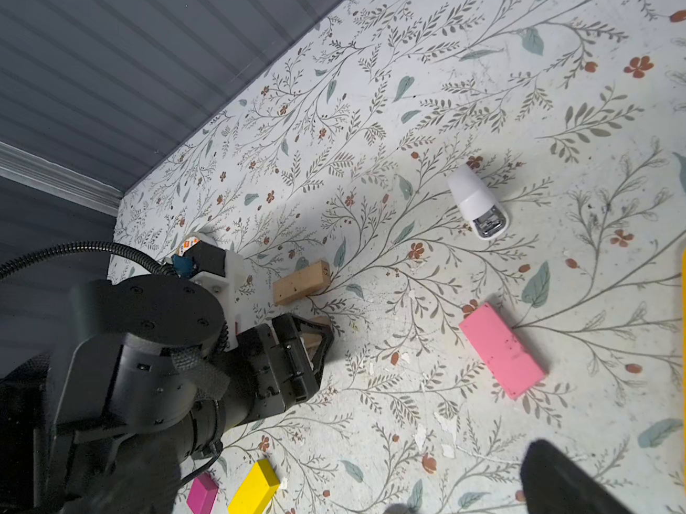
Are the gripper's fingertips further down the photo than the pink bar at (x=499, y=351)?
yes
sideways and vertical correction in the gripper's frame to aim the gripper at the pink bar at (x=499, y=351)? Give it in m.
right: 0.108 m; down: 0.082 m
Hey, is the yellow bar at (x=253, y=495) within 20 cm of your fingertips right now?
no
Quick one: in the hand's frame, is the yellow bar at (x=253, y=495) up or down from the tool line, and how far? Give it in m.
down: 0.268 m
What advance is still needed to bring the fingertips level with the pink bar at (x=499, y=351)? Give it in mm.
134 mm
